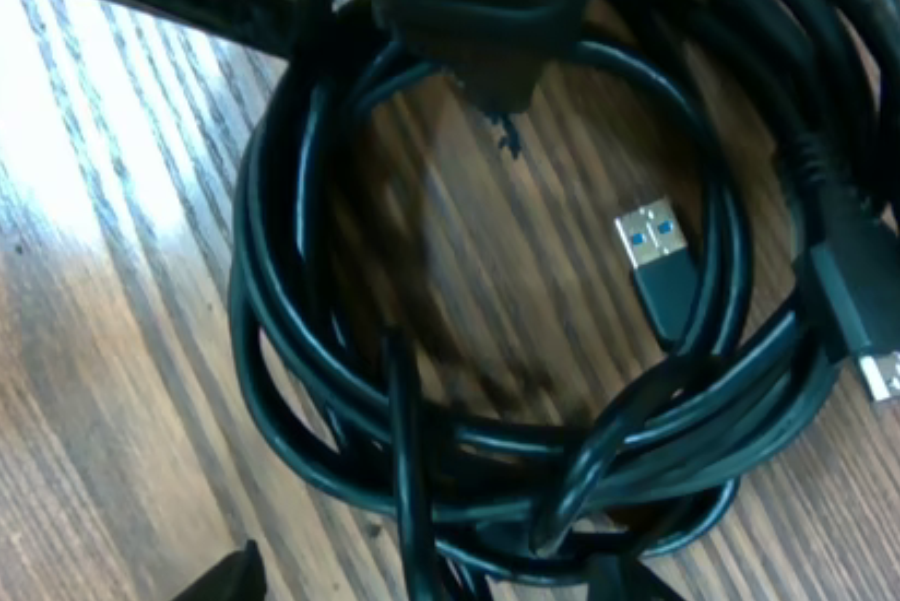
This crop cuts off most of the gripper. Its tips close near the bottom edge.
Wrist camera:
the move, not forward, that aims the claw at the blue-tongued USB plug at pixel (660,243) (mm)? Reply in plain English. Adjust 50 mm right and 23 mm up.
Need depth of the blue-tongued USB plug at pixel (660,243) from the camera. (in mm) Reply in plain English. 156 mm or so.
